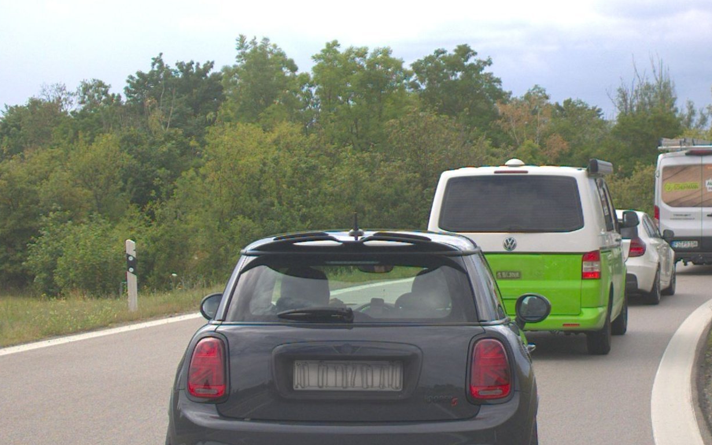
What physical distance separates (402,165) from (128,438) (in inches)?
1779

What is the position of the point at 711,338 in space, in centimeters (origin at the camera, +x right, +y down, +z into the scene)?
(408, 132, 2273)

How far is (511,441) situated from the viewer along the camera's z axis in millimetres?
8592

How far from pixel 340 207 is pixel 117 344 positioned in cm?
3098

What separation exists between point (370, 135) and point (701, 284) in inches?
1303

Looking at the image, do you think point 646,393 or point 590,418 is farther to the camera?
point 646,393

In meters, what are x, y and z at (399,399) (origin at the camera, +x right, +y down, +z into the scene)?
(0.19, 0.76, 8.61)

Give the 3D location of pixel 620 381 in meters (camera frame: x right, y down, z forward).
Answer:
(2.34, 1.39, 17.52)

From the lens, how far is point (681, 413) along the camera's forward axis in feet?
48.6

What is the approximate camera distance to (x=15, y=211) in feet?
182

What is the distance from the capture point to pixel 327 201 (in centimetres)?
5291

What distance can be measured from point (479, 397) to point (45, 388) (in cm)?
923

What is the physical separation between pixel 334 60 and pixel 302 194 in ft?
51.0

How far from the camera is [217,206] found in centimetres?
5684

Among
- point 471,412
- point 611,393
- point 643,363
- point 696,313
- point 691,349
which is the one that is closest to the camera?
point 471,412

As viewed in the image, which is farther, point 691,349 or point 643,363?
point 691,349

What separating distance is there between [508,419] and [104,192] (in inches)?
1933

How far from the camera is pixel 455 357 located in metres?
8.63

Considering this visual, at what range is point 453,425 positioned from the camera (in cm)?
862

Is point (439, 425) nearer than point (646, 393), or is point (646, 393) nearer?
point (439, 425)

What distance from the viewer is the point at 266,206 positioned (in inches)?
2087

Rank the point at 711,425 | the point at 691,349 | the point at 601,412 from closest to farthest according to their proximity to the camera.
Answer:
the point at 711,425
the point at 601,412
the point at 691,349

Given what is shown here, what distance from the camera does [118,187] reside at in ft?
208
